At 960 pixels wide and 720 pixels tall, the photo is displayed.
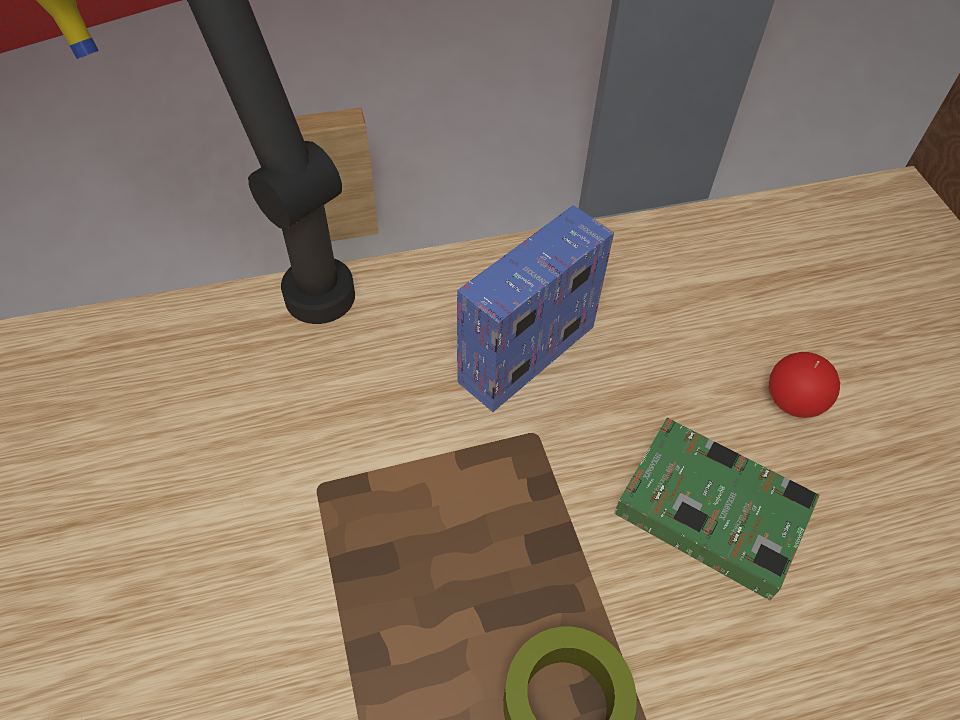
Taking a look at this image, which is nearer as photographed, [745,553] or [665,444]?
[745,553]

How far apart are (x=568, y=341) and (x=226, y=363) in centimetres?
40.7

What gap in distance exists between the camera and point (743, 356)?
0.970m

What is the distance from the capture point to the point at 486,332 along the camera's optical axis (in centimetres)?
81.1

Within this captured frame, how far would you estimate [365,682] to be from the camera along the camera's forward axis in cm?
74.0

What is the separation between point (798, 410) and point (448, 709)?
1.602ft

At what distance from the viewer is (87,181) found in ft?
7.929

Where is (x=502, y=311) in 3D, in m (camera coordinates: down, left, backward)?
(-0.048, -0.022, -0.789)

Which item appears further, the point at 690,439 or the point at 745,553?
the point at 690,439

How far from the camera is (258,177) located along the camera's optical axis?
0.821m

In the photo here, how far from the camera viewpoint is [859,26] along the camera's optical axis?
2991 mm

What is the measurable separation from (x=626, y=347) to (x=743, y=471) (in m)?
0.212

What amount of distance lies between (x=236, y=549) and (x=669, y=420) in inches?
18.78

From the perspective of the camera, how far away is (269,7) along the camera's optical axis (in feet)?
9.797

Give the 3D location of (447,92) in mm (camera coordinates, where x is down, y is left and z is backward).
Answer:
(-905, 110, -2707)

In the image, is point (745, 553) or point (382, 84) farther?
point (382, 84)

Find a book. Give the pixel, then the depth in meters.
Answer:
(718, 508), 0.816 meters

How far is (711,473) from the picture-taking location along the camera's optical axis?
0.840 m
